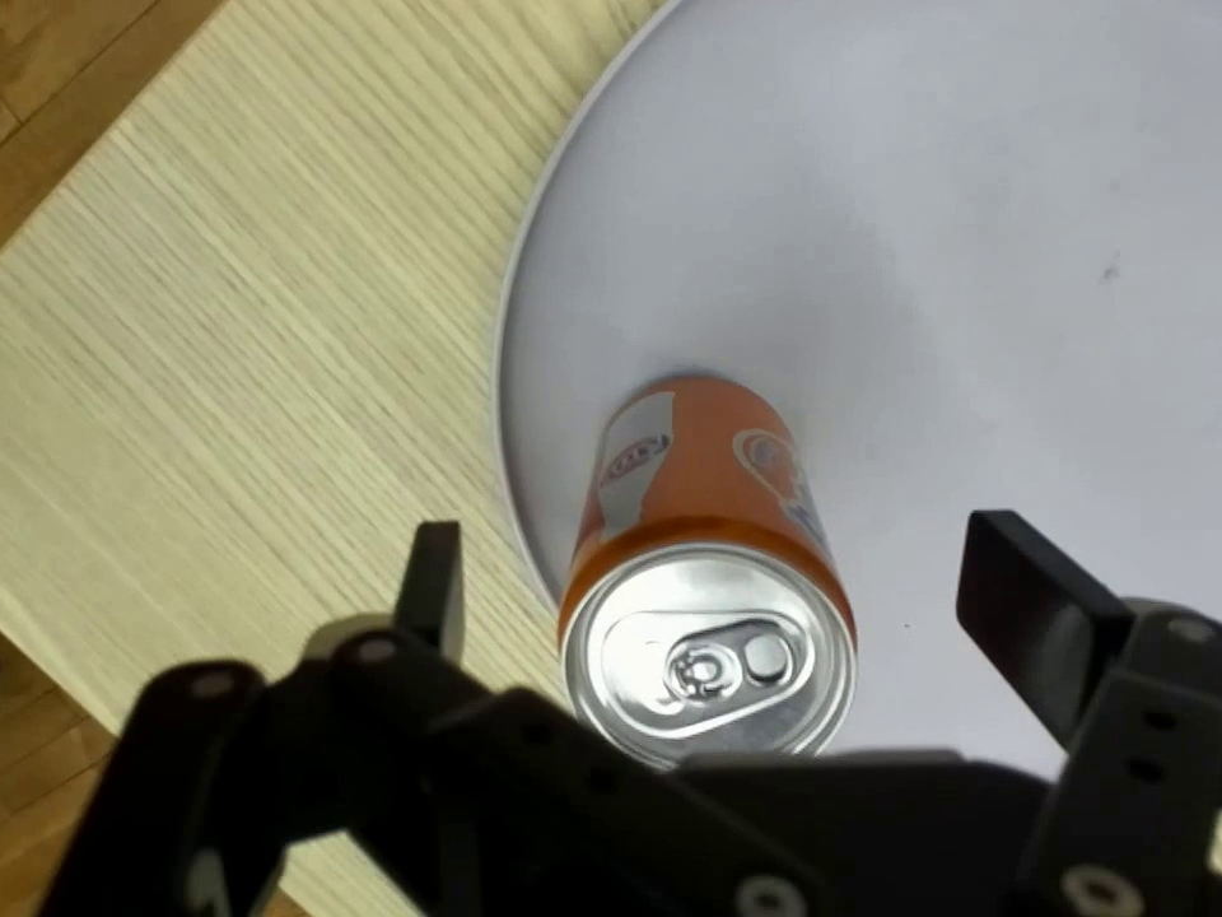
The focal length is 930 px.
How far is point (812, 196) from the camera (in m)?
0.239
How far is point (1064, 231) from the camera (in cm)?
23.6
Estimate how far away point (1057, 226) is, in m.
0.236
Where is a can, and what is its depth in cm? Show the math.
Pixel: (708, 634)
Opposite edges: (569, 581), (830, 556)
Size in the image = sqrt((830 - 569)**2 + (581 - 556)**2) = 262 px
Real size ~ 4.9 cm
Depth = focal length * real size / size in the image = 930 * 4.9 / 262 = 17.4 cm
